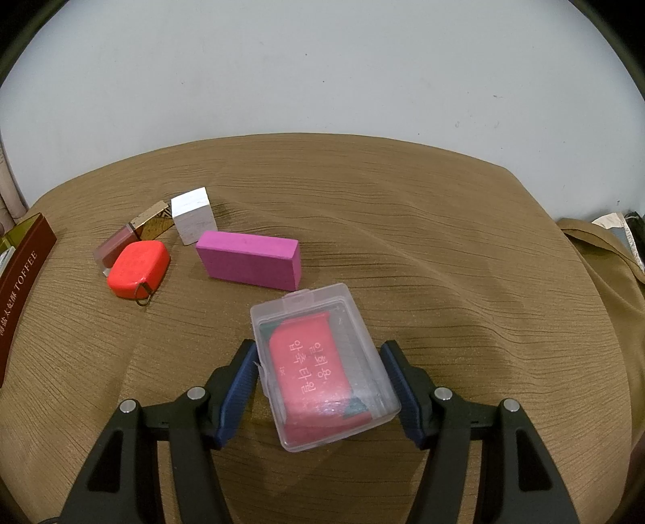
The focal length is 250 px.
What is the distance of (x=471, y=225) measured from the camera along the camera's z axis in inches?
7.51

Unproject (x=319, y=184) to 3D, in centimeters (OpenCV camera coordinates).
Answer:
(-0.2, -8.7, 22.9)

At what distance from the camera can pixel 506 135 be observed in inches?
10.83

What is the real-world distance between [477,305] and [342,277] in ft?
0.291

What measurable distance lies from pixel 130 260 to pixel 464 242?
258mm

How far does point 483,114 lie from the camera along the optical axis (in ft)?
0.857

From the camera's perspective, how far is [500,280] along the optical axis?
0.491 ft

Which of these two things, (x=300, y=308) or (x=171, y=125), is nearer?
(x=300, y=308)

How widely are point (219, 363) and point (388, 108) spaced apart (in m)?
0.366

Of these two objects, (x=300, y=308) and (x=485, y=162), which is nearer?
(x=300, y=308)

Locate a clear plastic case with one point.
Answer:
(322, 367)

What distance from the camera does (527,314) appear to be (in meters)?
0.130

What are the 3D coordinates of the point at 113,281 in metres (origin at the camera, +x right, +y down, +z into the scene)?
(-0.146, 0.005, 0.128)

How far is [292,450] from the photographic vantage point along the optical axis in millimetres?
76

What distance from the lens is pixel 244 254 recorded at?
124 millimetres

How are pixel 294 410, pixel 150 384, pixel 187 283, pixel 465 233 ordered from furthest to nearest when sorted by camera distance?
pixel 465 233
pixel 187 283
pixel 150 384
pixel 294 410

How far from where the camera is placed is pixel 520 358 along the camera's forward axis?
0.108 metres

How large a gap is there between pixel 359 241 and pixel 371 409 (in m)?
0.117
